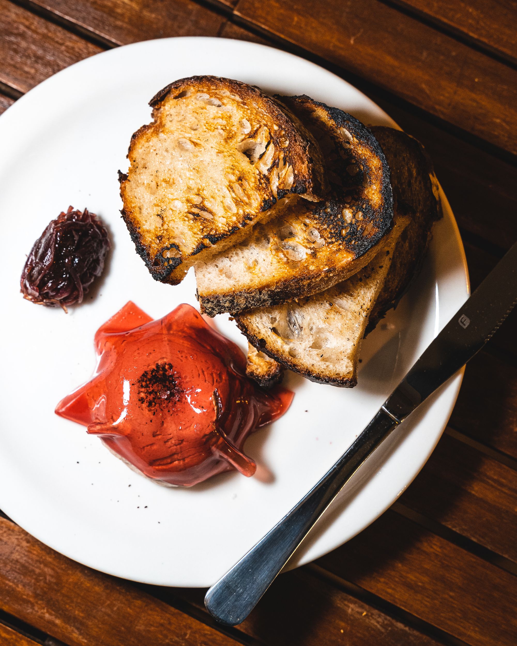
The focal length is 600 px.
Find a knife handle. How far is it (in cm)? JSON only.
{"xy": [288, 533], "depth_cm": 26.8}
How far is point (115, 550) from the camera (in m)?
0.277
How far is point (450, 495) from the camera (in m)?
0.294
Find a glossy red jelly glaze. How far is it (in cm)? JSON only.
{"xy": [172, 396], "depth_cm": 25.9}
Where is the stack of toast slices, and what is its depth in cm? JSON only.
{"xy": [279, 218], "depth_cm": 25.8}
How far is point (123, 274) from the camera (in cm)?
28.8
